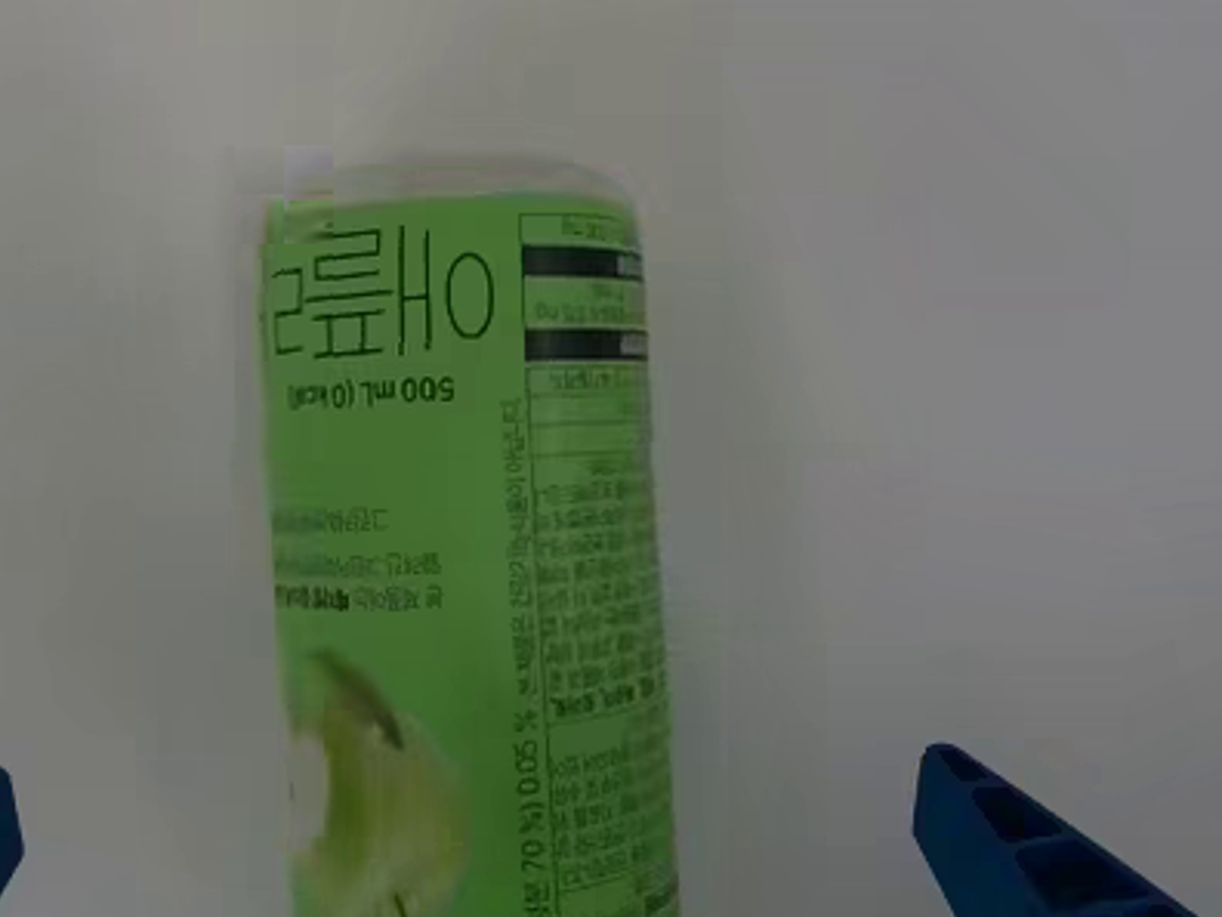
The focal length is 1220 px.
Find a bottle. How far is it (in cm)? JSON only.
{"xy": [458, 424], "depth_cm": 17.1}
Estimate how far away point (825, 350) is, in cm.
22.7
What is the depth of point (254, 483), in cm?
23.5
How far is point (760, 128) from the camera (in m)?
0.23
